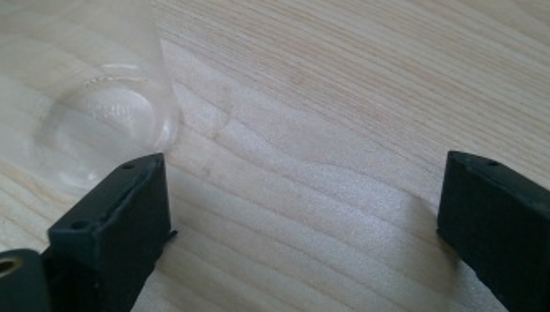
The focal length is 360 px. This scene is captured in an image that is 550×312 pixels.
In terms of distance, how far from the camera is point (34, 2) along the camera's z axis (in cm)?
14.6

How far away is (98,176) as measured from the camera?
110 mm

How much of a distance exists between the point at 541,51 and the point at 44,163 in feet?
0.601

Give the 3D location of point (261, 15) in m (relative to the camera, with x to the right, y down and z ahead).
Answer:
(-0.006, -0.058, 0.144)

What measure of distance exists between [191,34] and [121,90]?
0.035 meters

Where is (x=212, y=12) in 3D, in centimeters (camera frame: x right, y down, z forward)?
(-2.6, -6.0, 14.5)

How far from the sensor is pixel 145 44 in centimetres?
13.6

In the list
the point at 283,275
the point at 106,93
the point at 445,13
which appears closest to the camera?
the point at 283,275

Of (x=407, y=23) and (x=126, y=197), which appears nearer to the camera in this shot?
(x=126, y=197)

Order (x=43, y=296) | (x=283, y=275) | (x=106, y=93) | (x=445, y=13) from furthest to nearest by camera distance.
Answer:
(x=445, y=13)
(x=106, y=93)
(x=283, y=275)
(x=43, y=296)

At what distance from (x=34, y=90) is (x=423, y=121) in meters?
0.137

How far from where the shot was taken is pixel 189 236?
102 millimetres

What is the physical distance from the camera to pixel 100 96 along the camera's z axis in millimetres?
124

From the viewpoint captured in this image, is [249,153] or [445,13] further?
[445,13]

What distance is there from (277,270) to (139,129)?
0.064 m

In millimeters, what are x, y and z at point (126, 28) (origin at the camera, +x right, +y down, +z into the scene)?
(-60, -51, 140)

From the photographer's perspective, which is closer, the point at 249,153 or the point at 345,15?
the point at 249,153

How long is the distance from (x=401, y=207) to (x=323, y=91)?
0.156ft

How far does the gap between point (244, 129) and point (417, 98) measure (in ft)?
0.203

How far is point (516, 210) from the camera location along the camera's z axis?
65 mm

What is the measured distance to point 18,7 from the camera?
14.5 centimetres

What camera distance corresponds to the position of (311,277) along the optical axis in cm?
9.7

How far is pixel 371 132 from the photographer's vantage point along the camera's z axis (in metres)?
0.118
